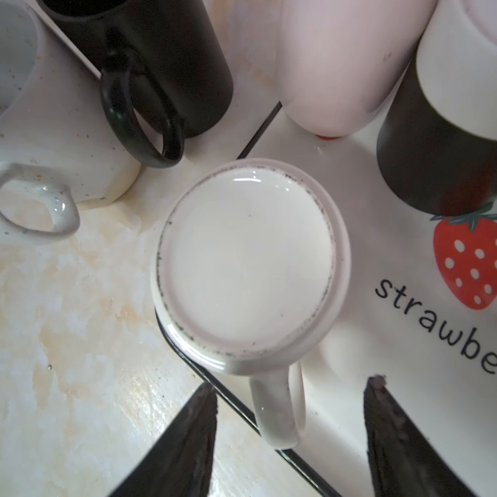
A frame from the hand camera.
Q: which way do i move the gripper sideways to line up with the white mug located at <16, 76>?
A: left
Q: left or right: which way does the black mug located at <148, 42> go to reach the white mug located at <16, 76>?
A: left
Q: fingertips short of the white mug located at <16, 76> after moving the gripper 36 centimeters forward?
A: no
